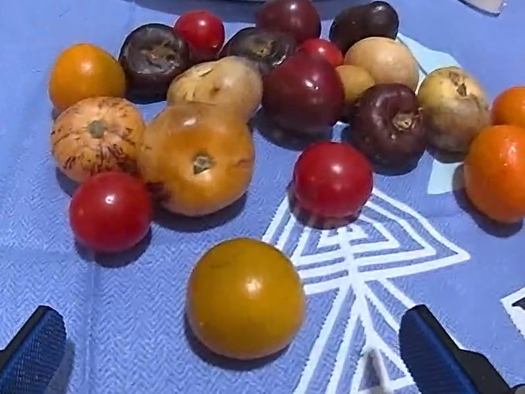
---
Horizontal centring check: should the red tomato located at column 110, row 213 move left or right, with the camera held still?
right
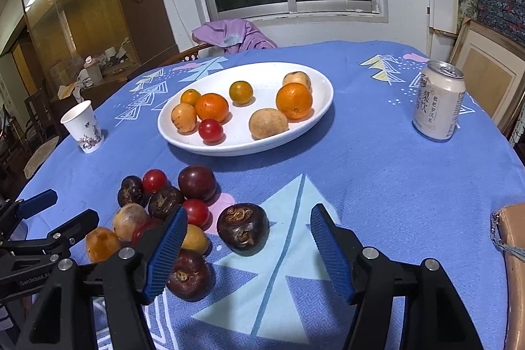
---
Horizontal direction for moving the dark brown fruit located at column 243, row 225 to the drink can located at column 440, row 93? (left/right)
right
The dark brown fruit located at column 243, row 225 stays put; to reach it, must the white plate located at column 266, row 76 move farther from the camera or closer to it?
closer
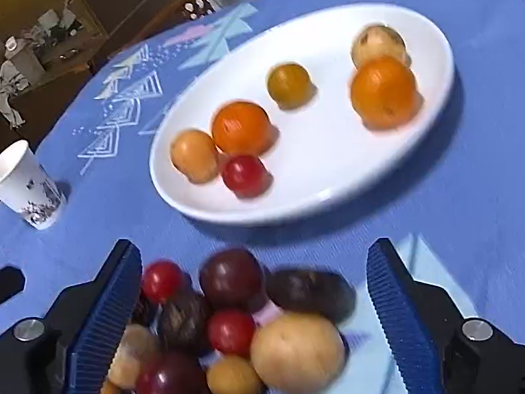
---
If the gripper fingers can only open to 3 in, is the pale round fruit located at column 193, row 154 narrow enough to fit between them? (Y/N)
Y
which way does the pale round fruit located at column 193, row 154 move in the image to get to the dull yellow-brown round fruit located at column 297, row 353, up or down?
down
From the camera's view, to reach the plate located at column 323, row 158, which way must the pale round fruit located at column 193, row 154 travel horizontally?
right
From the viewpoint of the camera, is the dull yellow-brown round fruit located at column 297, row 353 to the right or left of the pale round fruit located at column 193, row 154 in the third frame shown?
right
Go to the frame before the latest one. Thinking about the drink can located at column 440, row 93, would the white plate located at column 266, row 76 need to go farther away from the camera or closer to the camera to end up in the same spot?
closer
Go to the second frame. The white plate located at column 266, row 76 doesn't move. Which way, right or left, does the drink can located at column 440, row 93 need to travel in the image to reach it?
left
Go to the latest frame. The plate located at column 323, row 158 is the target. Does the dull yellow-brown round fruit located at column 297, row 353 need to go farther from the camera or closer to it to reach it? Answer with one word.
farther
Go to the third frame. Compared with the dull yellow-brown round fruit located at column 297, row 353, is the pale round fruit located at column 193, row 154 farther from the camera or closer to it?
farther
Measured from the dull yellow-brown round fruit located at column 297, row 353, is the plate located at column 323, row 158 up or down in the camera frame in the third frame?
up
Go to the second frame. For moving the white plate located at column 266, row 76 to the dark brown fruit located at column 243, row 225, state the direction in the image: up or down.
down
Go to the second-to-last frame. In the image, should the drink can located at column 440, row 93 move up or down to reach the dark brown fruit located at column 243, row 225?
down
